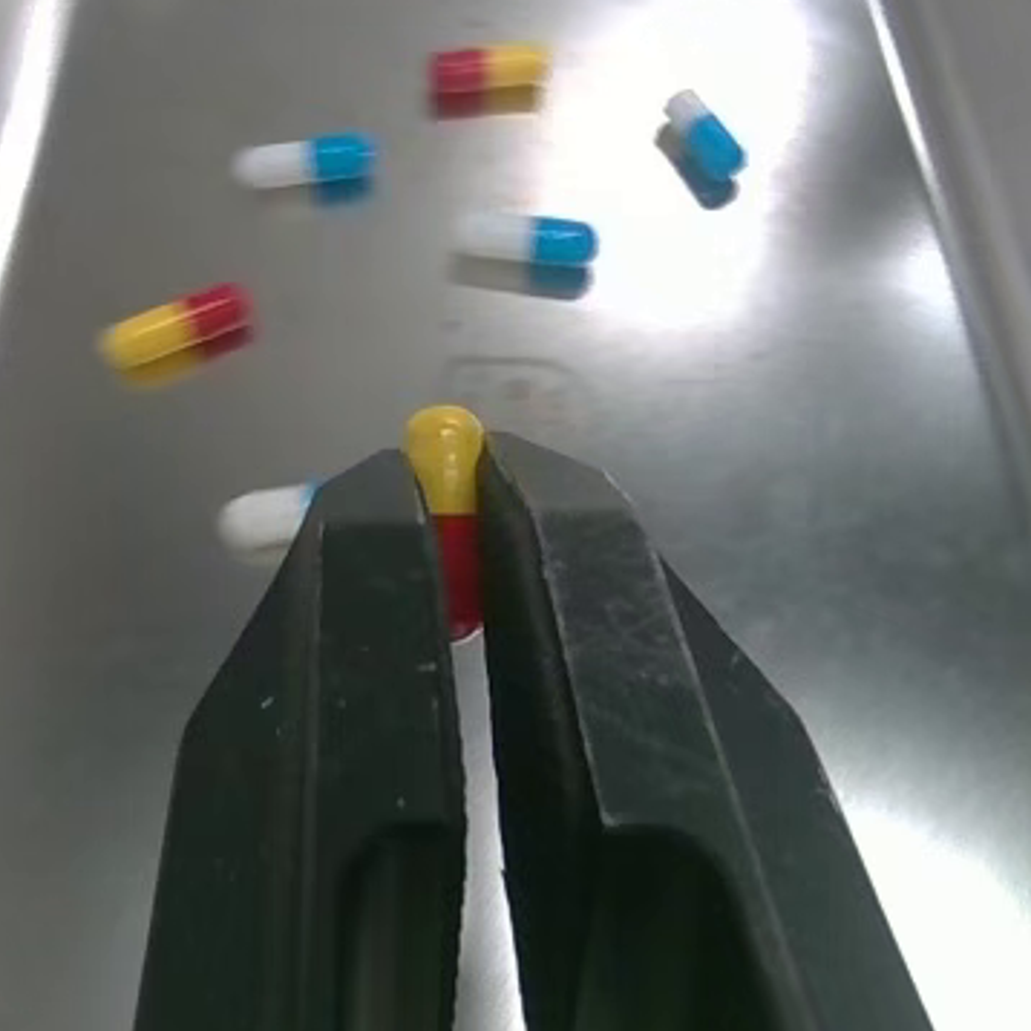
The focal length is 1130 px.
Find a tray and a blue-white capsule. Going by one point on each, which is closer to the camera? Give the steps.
Tray: pixel (925, 401), depth ~ 16.4 cm
Blue-white capsule: pixel (329, 156), depth ~ 19.2 cm
Compare the depths: 16.4 < 19.2
Answer: tray
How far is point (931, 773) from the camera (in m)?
0.137
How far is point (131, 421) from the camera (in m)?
0.172
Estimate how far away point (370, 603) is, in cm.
7.2
